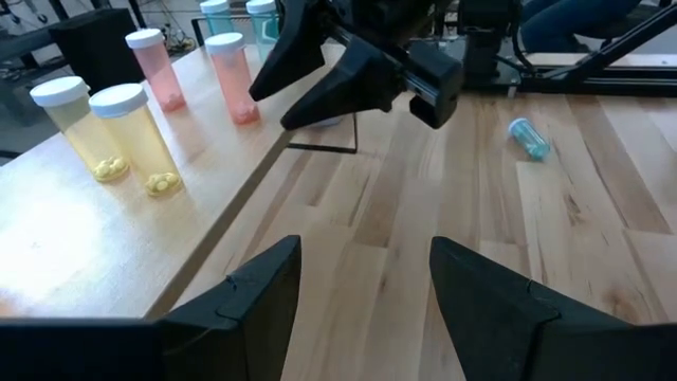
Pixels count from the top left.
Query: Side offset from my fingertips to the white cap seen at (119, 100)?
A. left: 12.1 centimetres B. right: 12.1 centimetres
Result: A
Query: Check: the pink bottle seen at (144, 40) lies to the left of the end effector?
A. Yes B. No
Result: A
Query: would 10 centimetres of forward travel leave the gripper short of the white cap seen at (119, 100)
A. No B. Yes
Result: A
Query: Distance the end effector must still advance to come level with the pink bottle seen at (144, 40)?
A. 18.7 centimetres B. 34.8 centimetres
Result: A
